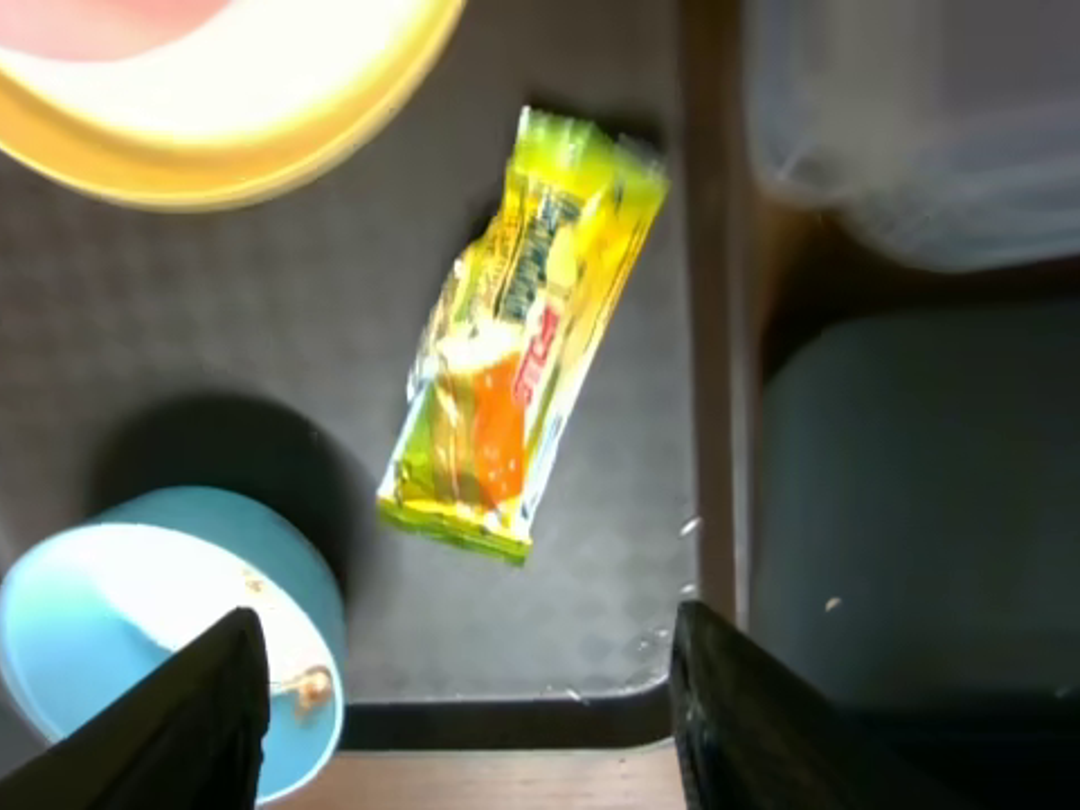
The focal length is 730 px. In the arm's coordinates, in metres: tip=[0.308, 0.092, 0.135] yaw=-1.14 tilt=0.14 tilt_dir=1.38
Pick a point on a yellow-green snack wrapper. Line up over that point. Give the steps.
Yellow-green snack wrapper: at (518, 394)
Spot straight below the gripper: (509, 368)
Gap right in the picture ≈ 0.003 m
Gap up in the picture ≈ -0.009 m
Picture right, in the arm's axes = (cos(yaw), sin(yaw)) = (cos(-1.14), sin(-1.14)) = (0.418, -0.909)
Picture up, in the arm's axes = (-sin(yaw), cos(yaw)) = (0.909, 0.418)
Move = gap right × picture right + gap up × picture up = 0.003 × (0.418, -0.909) + (-0.009) × (0.909, 0.418) = (-0.007, -0.006) m
Goal = tip + move = (0.308, 0.092) + (-0.007, -0.006) = (0.301, 0.086) m
Length of the move = √((-0.007)² + (-0.006)²) = 0.009 m
Lined up before moving (within 0.02 m)? 0.009 < 0.02, so yes
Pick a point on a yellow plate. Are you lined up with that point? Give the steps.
Yellow plate: at (172, 111)
Spot straight below the gripper: (509, 368)
Gap right in the picture ≈ -0.100 m
Gap up in the picture ≈ 0.073 m
Picture right, in the arm's axes = (cos(yaw), sin(yaw)) = (cos(-1.14), sin(-1.14)) = (0.418, -0.909)
Picture up, in the arm's axes = (-sin(yaw), cos(yaw)) = (0.909, 0.418)
Move = gap right × picture right + gap up × picture up = -0.100 × (0.418, -0.909) + 0.073 × (0.909, 0.418) = (0.025, 0.121) m
Goal = tip + move = (0.308, 0.092) + (0.025, 0.121) = (0.333, 0.213) m
Length of the move = √(0.025² + 0.121²) = 0.124 m
Lined up (within 0.02 m)? 0.124 ≥ 0.02, so no
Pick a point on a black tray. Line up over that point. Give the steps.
Black tray: at (970, 516)
Spot straight below the gripper: (509, 368)
Gap right in the picture ≈ 0.145 m
Gap up in the picture ≈ -0.046 m
Picture right, in the arm's axes = (cos(yaw), sin(yaw)) = (cos(-1.14), sin(-1.14)) = (0.418, -0.909)
Picture up, in the arm's axes = (-sin(yaw), cos(yaw)) = (0.909, 0.418)
Move = gap right × picture right + gap up × picture up = 0.145 × (0.418, -0.909) + (-0.046) × (0.909, 0.418) = (0.019, -0.151) m
Goal = tip + move = (0.308, 0.092) + (0.019, -0.151) = (0.327, -0.059) m
Length of the move = √(0.019² + (-0.151)²) = 0.152 m
Lined up before moving (within 0.02 m)? 0.152 ≥ 0.02, so no
